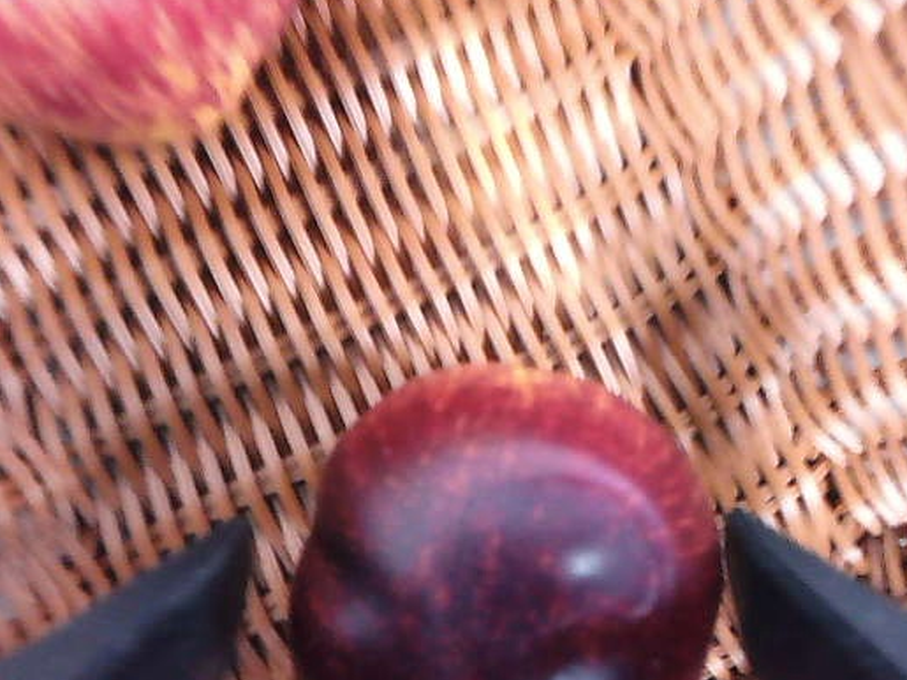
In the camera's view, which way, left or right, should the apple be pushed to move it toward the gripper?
Right
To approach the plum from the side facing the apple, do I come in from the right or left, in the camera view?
Left
